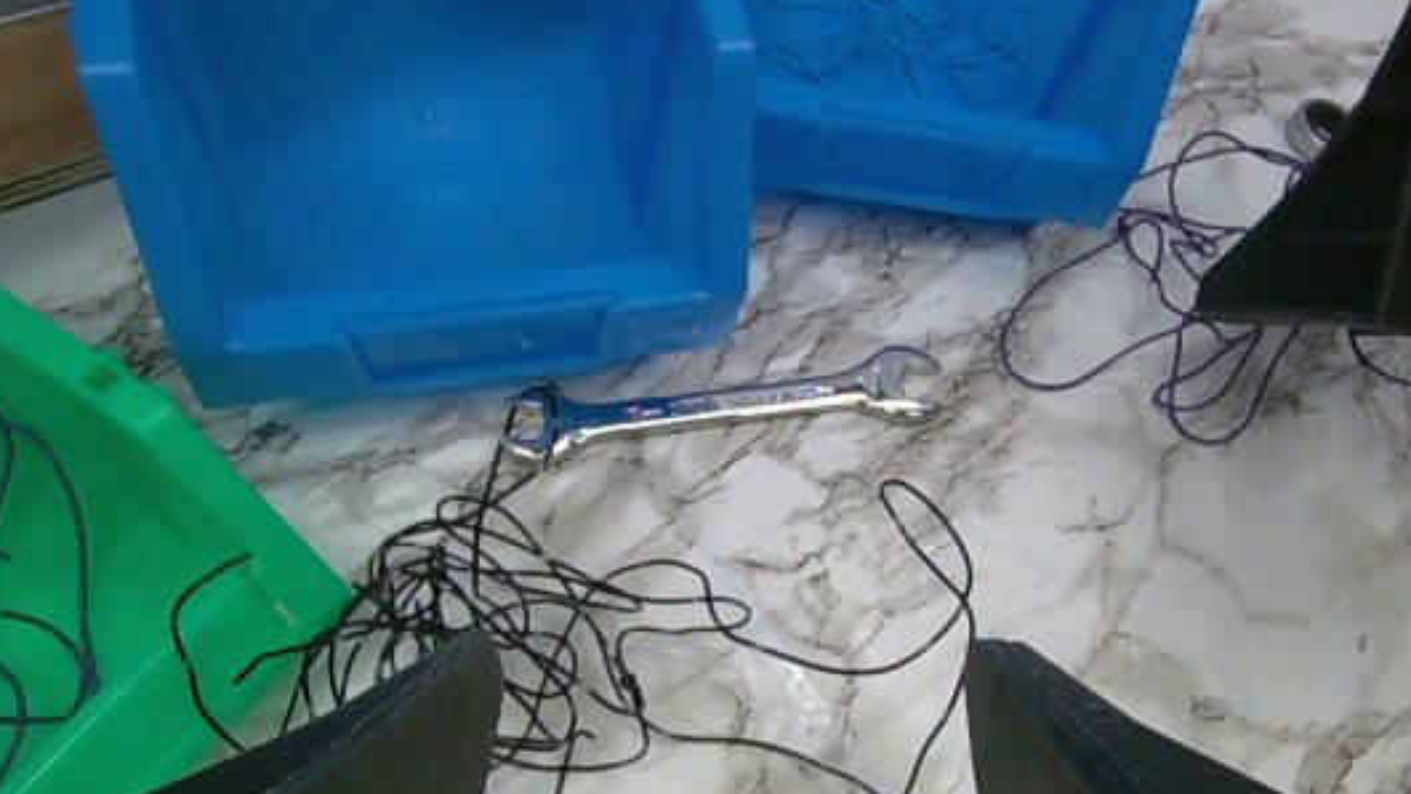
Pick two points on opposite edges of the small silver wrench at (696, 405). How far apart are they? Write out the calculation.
Physical size: about 12.6 cm
Edge pixels: (523, 422), (902, 386)
Size in the image = sqrt((902 - 523)^2 + (422 - 386)^2) = 381 px
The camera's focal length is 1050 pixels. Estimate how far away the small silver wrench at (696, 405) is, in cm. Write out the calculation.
Distance = focal length * physical size / size in the image = 1050 * 12.6 / 381 = 34.7 cm
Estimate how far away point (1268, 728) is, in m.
0.335
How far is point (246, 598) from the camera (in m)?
0.246
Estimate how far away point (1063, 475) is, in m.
0.361
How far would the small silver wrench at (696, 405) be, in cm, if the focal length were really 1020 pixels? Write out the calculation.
Distance = focal length * physical size / size in the image = 1020 * 12.6 / 381 = 33.7 cm
